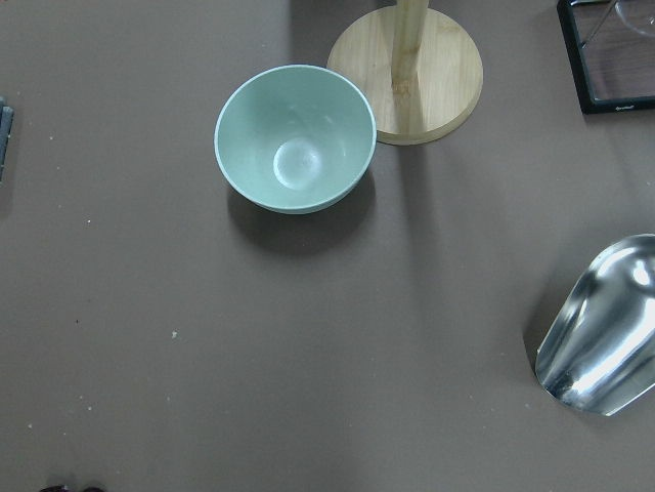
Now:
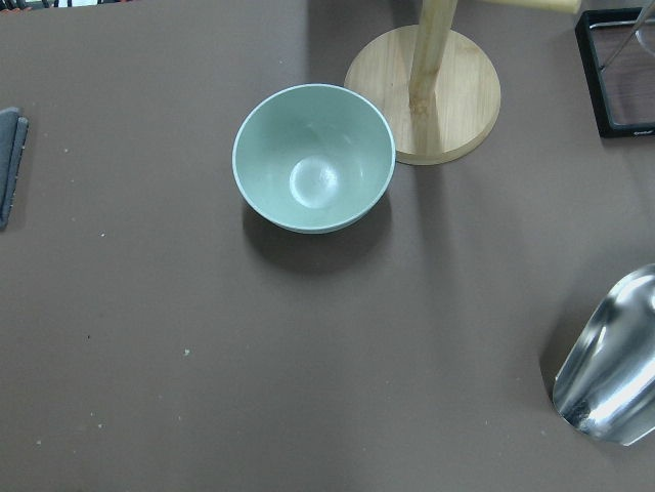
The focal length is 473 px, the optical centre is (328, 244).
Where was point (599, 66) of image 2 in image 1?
[580, 42]
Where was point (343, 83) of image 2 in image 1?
[325, 65]
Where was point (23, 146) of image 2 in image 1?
[8, 135]
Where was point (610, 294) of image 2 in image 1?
[591, 268]
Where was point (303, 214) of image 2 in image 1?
[287, 196]
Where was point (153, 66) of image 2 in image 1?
[136, 52]
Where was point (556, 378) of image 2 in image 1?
[538, 352]
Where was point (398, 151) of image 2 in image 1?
[380, 131]
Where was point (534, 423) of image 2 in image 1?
[518, 397]
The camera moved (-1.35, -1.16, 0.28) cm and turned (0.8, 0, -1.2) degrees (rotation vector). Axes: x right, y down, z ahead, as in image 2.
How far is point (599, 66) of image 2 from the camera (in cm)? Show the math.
In image 1: (580, 42)
Lens distortion: small
Corrected for the turn = (580, 42) rotated by (-0.8, 0, 1.2) degrees = (583, 55)
Disparity in x = 583 − 599 = -16 px
Pixels from centre = 583 − 328 = 255 px
Depth = (focal length × move right − pixels from centre × move ahead) ÷ disparity = (473 × (-1.35) − 255 × 0.28) ÷ (-16) = (-638.55 − 71.4) ÷ (-16) = -709.95 ÷ (-16) = 44.4 cm
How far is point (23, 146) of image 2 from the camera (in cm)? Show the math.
In image 1: (8, 135)
Lens distortion: small
Corrected for the turn = (8, 135) rotated by (-0.8, 0, 1.2) degrees = (11, 135)
Disparity in x = 11 − 23 = -12 px
Pixels from centre = 11 − 328 = -317 px
Depth = (focal length × move right − pixels from centre × move ahead) ÷ disparity = (473 × (-1.35) − (-317) × 0.28) ÷ (-12) = (-638.55 − (-88.76)) ÷ (-12) = -549.79 ÷ (-12) = 45.8 cm
